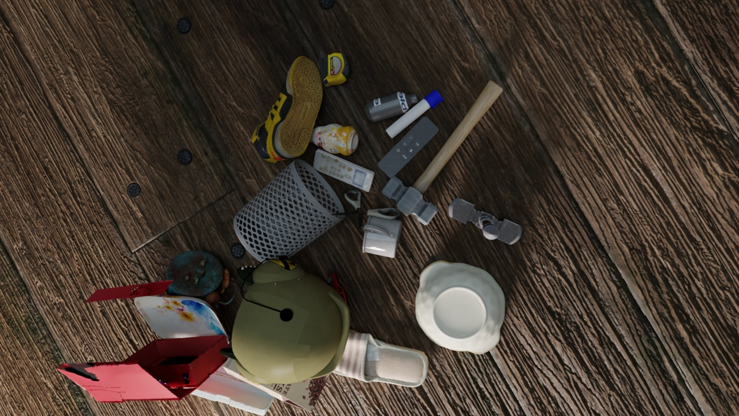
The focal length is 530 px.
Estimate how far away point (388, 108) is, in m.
1.085
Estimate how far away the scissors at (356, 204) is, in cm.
108.6
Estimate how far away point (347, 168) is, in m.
1.133
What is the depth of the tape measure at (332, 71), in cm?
113.0
